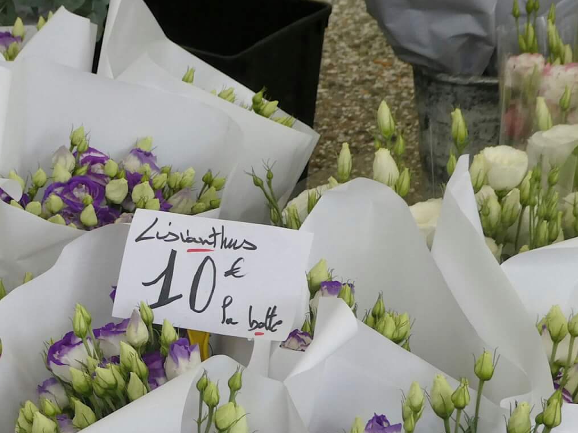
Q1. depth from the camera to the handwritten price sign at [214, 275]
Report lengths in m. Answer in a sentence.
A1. In camera coordinates, the handwritten price sign at [214, 275] has a depth of 1.184 m.

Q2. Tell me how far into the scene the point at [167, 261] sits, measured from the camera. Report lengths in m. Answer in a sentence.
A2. Along the camera's viewing axis, the point at [167, 261] is 1.184 m out.

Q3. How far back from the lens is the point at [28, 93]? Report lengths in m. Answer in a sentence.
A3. The point at [28, 93] lies at roughly 1.411 m from the camera.

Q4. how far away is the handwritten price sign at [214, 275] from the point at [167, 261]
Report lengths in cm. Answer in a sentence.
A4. Measured in 3D, the distance from the point at [167, 261] to the handwritten price sign at [214, 275] is 3.5 cm.

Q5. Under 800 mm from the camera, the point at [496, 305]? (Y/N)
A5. N

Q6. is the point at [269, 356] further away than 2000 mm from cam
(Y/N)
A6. N

